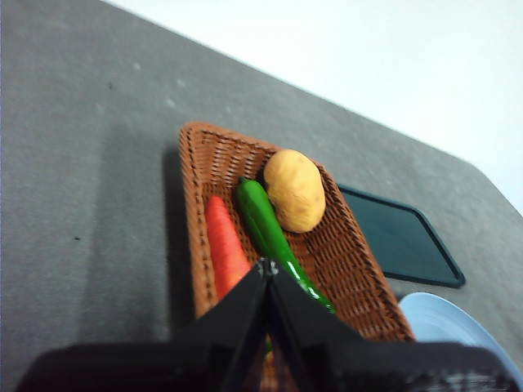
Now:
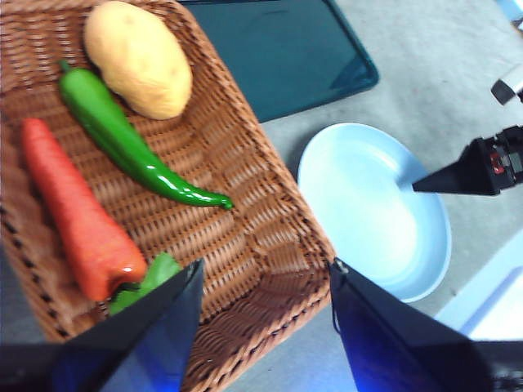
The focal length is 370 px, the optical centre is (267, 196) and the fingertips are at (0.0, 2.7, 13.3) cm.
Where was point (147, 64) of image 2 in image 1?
[304, 186]
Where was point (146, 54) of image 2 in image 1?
[305, 181]
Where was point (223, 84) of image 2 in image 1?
[348, 219]
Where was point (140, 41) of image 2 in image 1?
[304, 173]
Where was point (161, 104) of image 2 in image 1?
[301, 217]
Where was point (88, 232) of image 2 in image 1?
[236, 264]
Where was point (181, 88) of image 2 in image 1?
[317, 211]
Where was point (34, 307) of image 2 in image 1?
[199, 284]
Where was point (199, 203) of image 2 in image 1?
[311, 296]
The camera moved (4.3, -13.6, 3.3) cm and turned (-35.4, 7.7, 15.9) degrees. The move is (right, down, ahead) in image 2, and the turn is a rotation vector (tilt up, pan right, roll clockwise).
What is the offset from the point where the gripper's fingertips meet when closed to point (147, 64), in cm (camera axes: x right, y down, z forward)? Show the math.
In image 1: (304, 186)
Lens distortion: small
Without the rotation = (304, 186) rotated by (35.4, -7.7, -15.9) degrees = (213, -84)
Disparity in y = -84 - 64 = -148 px
Pixels from centre = -84 - 196 = -280 px
Depth = (focal length * move down - pixels from centre * move ahead) / disparity = (370 * (-13.6) - (-280) * 3.3) / (-148) = (-5032 - (-924)) / (-148) = -4108 / (-148) = 27.8 cm
Right of the camera = (x - centre x) * depth / focal length = (147 - 267) * 27.8 / 370 = -9.0 cm
Down from the camera = (y - centre y) * depth / focal length = (64 - 196) * 27.8 / 370 = -9.9 cm
From the fingertips = (right, down, depth) - fingertips = (-9.0, -9.9, 27.8) - (0.0, 2.7, 13.3) = (-9.0, -12.6, 14.5) cm
Would the fingertips close on that exact spot? no
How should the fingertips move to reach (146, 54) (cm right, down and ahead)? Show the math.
In image 1: (305, 181)
Lens distortion: small
Without the rotation = (305, 181) rotated by (35.4, -7.7, -15.9) degrees = (212, -92)
Disparity in y = -92 - 54 = -146 px
Pixels from centre = -92 - 196 = -288 px
Depth = (focal length * move down - pixels from centre * move ahead) / disparity = (370 * (-13.6) - (-288) * 3.3) / (-146) = (-5032 - (-950.4)) / (-146) = -4081.6 / (-146) = 28.0 cm
Right of the camera = (x - centre x) * depth / focal length = (146 - 267) * 28.0 / 370 = -9.2 cm
Down from the camera = (y - centre y) * depth / focal length = (54 - 196) * 28.0 / 370 = -10.7 cm
From the fingertips = (right, down, depth) - fingertips = (-9.2, -10.7, 28.0) - (0.0, 2.7, 13.3) = (-9.2, -13.4, 14.7) cm
Would the fingertips close on that exact spot? no
